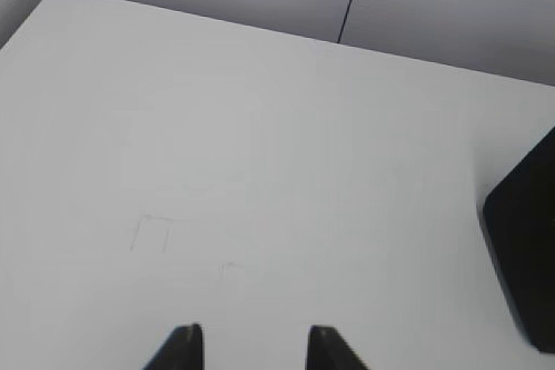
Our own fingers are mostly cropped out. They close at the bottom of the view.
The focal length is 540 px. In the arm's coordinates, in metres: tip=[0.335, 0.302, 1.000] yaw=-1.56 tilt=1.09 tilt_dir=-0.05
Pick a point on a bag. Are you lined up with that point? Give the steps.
Bag: at (551, 258)
Spot straight below the gripper: below the picture
Error right in the picture: about 0.226 m
Error up in the picture: about 0.177 m
Picture right, in the arm's axes = (cos(yaw), sin(yaw)) = (cos(-1.56), sin(-1.56)) = (0.011, -1.000)
Picture up, in the arm's axes = (-sin(yaw), cos(yaw)) = (1.000, 0.011)
Move = error right * picture right + error up * picture up = 0.226 * (0.011, -1.000) + 0.177 * (1.000, 0.011) = (0.179, -0.224) m
New position = tip + move = (0.335, 0.302) + (0.179, -0.224) = (0.514, 0.078) m
Length of the move = sqrt(0.179^2 + (-0.224)^2) = 0.287 m
Lined up (within 0.02 m)? 0.287 >= 0.02, so no
